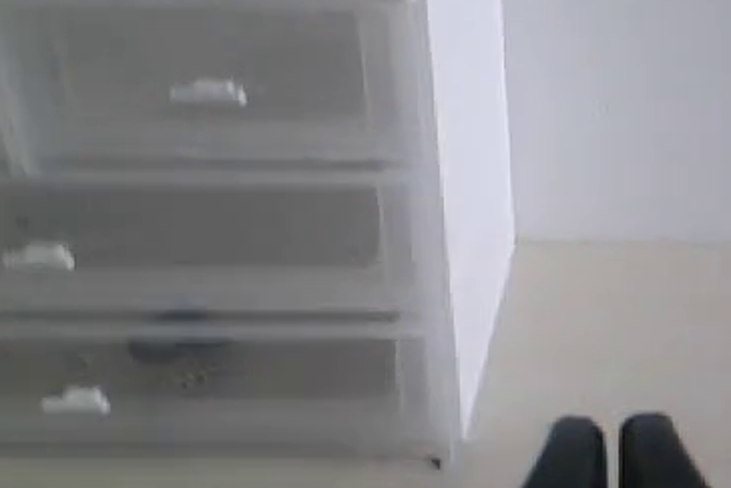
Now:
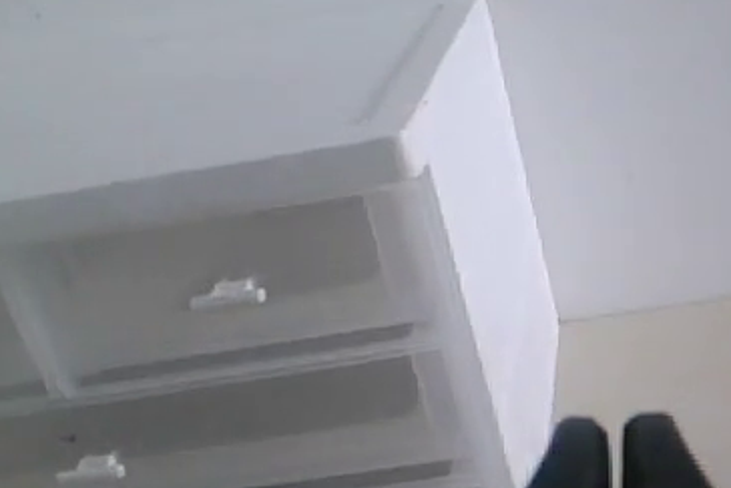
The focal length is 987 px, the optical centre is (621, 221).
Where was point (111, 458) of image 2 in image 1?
[61, 248]
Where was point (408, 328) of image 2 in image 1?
[379, 165]
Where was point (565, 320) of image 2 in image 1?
[523, 240]
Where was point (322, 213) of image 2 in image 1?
[315, 30]
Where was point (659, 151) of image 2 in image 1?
[642, 83]
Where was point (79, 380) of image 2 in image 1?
[43, 161]
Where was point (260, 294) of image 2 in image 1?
[240, 97]
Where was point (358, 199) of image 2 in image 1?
[352, 18]
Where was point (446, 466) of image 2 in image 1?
[394, 315]
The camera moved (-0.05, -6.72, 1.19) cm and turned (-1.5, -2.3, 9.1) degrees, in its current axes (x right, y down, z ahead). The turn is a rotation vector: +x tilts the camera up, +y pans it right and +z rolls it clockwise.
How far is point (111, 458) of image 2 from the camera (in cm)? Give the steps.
In image 1: (61, 248)
Lens distortion: small
Without the rotation = (61, 248) rotated by (1.5, 2.3, -9.1) degrees = (122, 305)
Disparity in y = 305 − 458 = -153 px
Pixels from centre = 305 − 221 = 84 px
Depth = (focal length × move down − pixels from centre × move ahead) ÷ disparity = (987 × (-6.72) − 84 × 1.19) ÷ (-153) = (-6632.64 − 99.96) ÷ (-153) = -6732.6 ÷ (-153) = 44.0 cm
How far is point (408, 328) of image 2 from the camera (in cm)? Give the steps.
In image 1: (379, 165)
Lens distortion: small
Without the rotation = (379, 165) rotated by (1.5, 2.3, -9.1) degrees = (412, 175)
Disparity in y = 175 − 328 = -153 px
Pixels from centre = 175 − 221 = -46 px
Depth = (focal length × move down − pixels from centre × move ahead) ÷ disparity = (987 × (-6.72) − (-46) × 1.19) ÷ (-153) = (-6632.64 − (-54.74)) ÷ (-153) = -6577.9 ÷ (-153) = 43.0 cm
